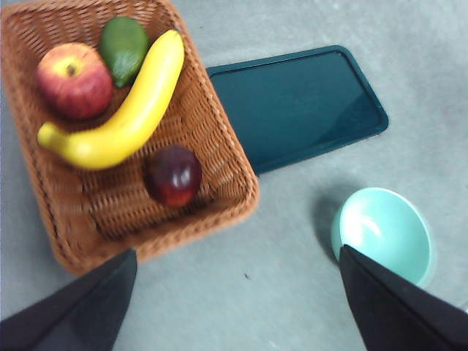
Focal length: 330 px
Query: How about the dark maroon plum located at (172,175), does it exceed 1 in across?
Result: Yep
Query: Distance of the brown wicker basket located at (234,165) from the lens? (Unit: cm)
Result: 35.9 cm
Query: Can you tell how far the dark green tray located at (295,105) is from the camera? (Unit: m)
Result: 0.477 m
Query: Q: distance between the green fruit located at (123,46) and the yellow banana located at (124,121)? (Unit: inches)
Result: 3.4 in
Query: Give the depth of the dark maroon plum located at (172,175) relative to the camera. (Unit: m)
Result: 0.319 m
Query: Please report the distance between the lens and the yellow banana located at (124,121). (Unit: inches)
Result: 13.4 in
